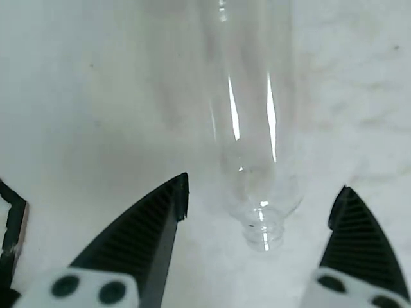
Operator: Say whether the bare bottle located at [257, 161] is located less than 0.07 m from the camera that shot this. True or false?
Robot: False.
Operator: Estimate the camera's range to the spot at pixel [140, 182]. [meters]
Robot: 0.160 m.
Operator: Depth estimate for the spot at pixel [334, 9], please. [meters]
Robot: 0.136 m.
